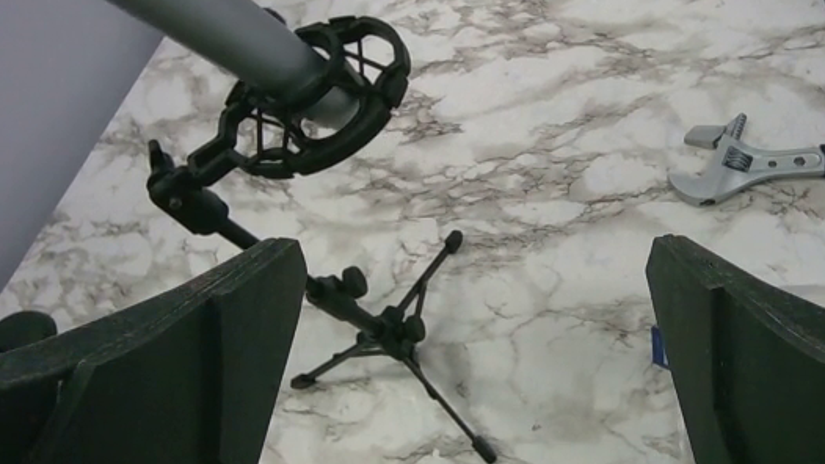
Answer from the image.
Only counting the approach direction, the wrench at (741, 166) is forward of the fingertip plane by 252 mm.
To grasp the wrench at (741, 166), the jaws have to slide right.
